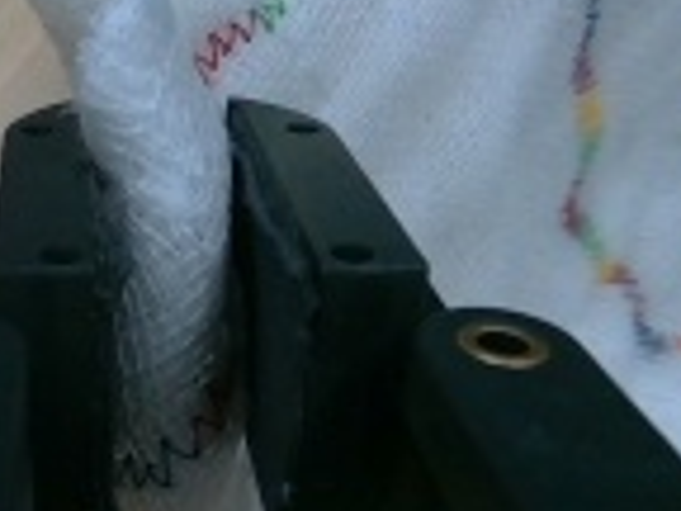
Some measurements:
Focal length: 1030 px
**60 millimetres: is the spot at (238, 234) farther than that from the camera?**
yes

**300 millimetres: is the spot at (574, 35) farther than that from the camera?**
no

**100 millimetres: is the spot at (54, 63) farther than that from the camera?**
yes

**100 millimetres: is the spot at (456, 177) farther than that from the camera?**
yes

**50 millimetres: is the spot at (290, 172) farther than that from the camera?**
yes

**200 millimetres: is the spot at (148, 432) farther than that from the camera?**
no

